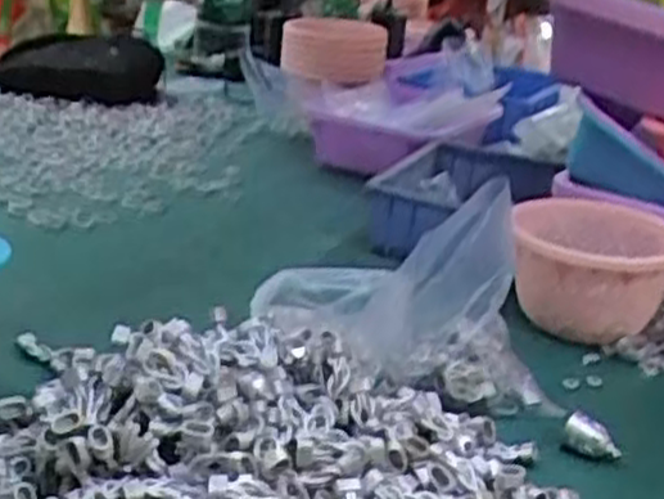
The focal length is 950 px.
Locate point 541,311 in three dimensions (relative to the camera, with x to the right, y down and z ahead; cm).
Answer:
(16.6, 4.9, 74.9)

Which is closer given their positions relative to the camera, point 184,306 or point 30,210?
point 184,306

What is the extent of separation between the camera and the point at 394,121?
1.030 meters

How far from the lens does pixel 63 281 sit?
77.7 centimetres

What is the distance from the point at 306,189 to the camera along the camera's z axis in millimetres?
1005

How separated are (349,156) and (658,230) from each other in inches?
15.46

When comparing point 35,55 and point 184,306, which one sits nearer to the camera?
point 184,306

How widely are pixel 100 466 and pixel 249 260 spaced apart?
41.0 centimetres

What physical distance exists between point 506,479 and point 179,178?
61.6 cm

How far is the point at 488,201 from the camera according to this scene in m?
0.596

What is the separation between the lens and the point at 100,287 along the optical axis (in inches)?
31.28

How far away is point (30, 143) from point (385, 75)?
0.429 m

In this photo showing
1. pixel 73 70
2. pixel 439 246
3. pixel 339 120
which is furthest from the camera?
pixel 73 70

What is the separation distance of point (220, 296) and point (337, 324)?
0.205m

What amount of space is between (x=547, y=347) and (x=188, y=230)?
35.1cm

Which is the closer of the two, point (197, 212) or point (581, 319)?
point (581, 319)

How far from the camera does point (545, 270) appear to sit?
72.7 centimetres

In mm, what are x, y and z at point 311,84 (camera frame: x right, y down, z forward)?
(-23, -187, 1072)

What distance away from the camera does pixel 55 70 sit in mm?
1193

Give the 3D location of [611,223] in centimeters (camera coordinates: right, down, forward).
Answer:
(23.0, -2.2, 77.7)

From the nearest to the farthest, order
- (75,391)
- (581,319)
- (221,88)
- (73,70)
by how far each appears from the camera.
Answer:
1. (75,391)
2. (581,319)
3. (73,70)
4. (221,88)

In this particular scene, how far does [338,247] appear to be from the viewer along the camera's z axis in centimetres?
91.2

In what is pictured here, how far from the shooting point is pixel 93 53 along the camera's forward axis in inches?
46.76
